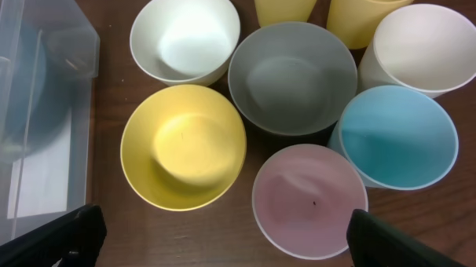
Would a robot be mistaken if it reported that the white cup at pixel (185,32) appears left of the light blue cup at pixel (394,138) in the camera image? no
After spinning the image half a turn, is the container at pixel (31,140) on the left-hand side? no
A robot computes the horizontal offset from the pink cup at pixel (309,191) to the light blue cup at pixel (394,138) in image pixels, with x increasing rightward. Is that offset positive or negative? positive
